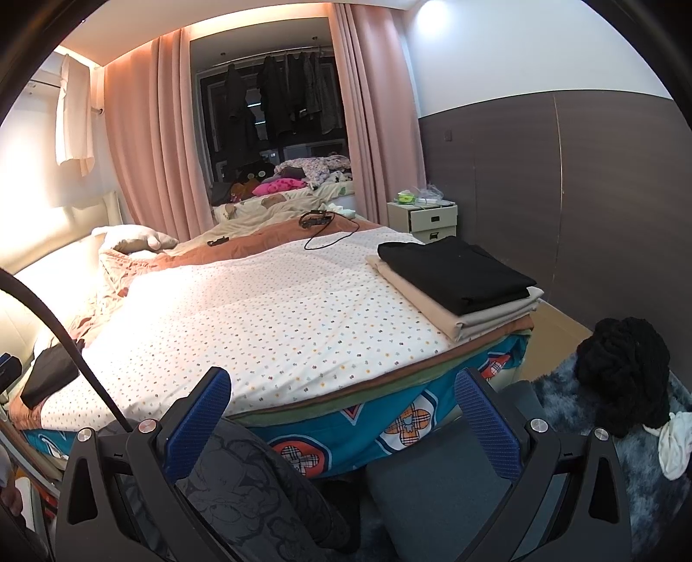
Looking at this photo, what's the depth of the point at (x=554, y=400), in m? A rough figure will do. Roughly 0.7 metres.
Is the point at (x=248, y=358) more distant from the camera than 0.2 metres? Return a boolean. True
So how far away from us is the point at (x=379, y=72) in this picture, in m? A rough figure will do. Roughly 1.8 metres.
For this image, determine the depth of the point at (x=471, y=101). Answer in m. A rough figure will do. Roughly 1.3 metres.
